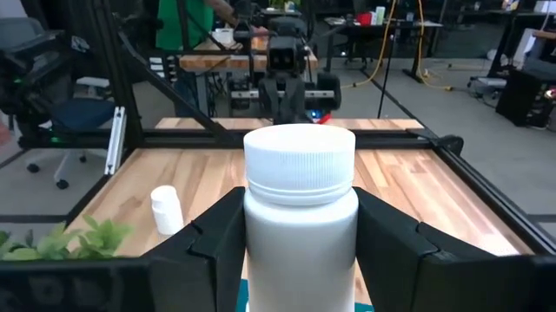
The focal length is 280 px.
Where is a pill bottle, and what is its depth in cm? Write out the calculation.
Location: (301, 203)
Opposite edges: (246, 217), (356, 217)
Apparent span = 356 - 246 = 110 px
Real span: about 3.3 cm
Depth = focal length * real span / apparent span = 280 * 3.3 / 110 = 8.4 cm
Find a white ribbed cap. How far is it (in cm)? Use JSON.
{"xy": [300, 154], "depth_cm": 7.4}
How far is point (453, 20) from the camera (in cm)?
437.1
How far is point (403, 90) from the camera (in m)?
3.826
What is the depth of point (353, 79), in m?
4.154
